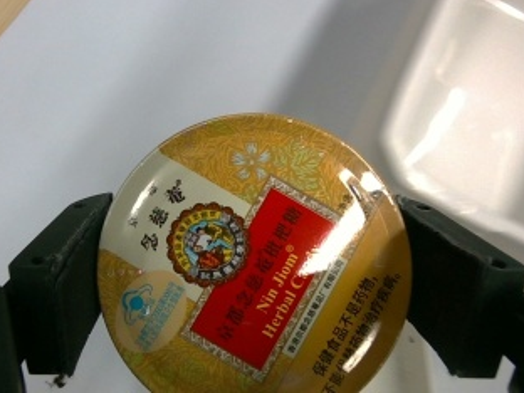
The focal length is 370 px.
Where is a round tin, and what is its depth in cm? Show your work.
Location: (254, 266)
Edges: (99, 252), (408, 252)
Size in the image = 408 - 99 = 309 px
Real size ~ 6.0 cm
Depth = focal length * real size / size in the image = 370 * 6.0 / 309 = 7.2 cm
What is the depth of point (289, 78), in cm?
28.6
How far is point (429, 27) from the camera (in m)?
0.29
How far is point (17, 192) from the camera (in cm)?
27.1
